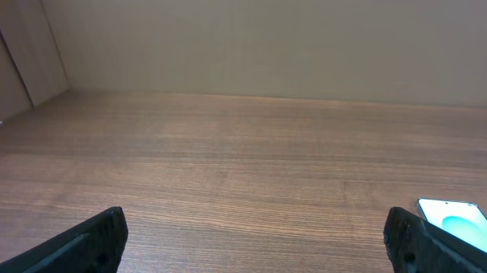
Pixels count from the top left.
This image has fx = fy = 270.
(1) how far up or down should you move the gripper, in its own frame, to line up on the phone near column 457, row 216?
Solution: down by 16.0 cm
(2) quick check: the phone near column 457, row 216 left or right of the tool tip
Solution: right
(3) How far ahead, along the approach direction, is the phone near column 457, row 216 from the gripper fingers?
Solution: around 16.2 cm
